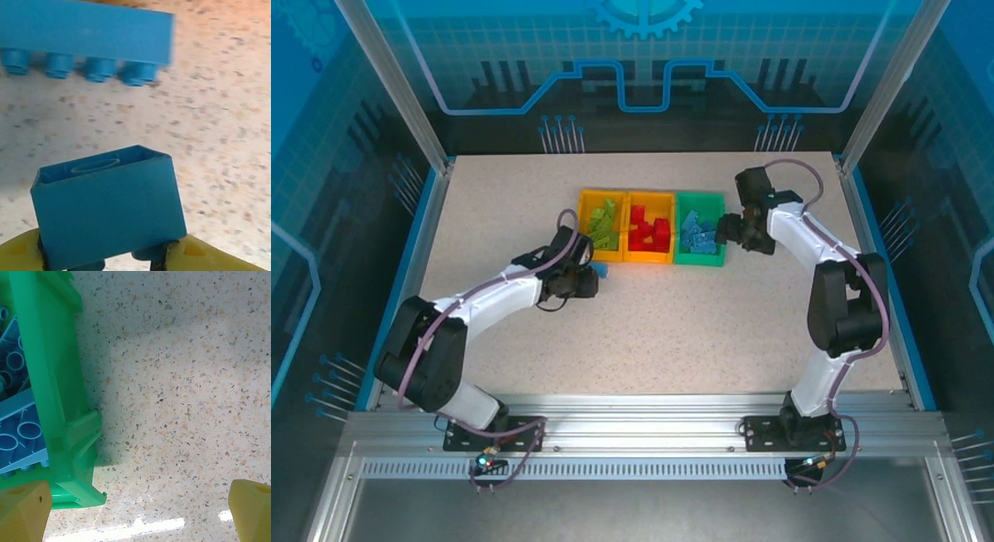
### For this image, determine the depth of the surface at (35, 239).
approximately 8 cm

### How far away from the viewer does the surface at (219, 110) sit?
approximately 17 cm

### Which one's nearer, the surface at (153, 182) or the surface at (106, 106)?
the surface at (153, 182)

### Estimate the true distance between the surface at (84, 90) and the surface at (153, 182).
approximately 8 cm

